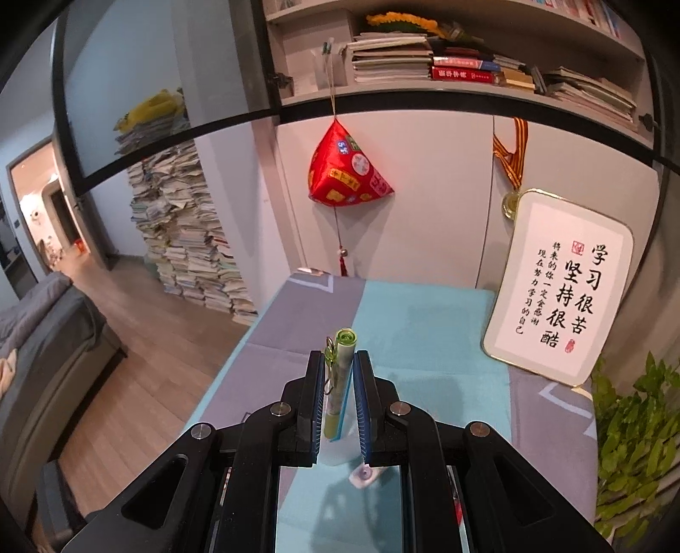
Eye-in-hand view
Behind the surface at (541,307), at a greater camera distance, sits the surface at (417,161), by 23.6 cm.
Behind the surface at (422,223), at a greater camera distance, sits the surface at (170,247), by 58.5 cm.
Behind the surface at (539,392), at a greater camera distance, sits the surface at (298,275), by 29.7 cm.
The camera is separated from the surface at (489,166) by 45.1 cm.
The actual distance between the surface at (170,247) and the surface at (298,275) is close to 104.7 cm.
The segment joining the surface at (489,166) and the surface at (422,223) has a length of 22.1 cm.
